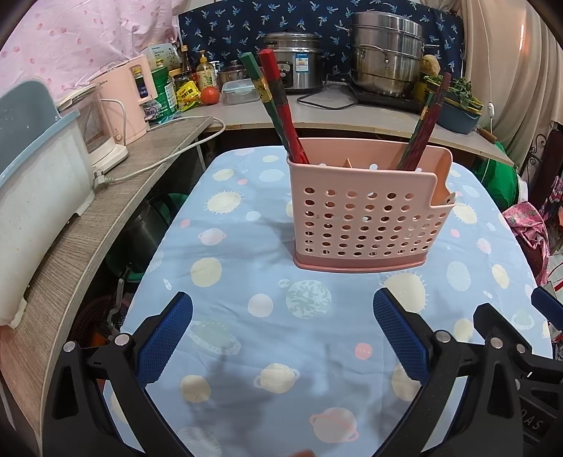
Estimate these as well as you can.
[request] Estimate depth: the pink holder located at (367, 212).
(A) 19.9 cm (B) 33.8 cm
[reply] A
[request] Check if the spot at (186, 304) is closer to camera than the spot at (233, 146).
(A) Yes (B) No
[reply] A
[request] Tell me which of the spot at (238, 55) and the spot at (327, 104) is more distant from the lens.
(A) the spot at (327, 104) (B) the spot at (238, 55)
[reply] B
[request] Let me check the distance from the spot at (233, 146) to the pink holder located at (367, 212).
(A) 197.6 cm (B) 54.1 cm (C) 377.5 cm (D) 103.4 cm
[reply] B
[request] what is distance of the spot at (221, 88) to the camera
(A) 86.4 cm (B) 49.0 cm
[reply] A
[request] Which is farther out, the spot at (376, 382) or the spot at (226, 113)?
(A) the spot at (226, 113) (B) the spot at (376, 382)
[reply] A
